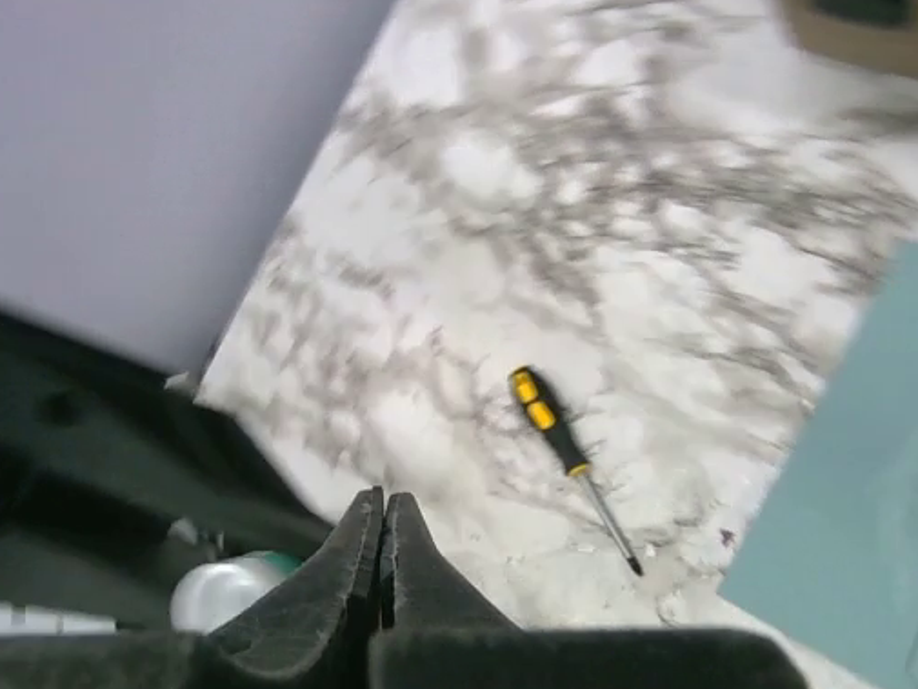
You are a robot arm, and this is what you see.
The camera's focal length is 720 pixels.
Along the gripper's pointing direction, the teal paper envelope lies ahead of the fingertips by 9.8 cm.
To bring the tool in line with the teal paper envelope, nudge it right.
The off-center distance of the yellow-and-black screwdriver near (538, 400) from the gripper centerline is 8.9 cm right.
The forward distance from the fingertips along the gripper's pointing direction to the yellow-and-black screwdriver is 23.4 cm.
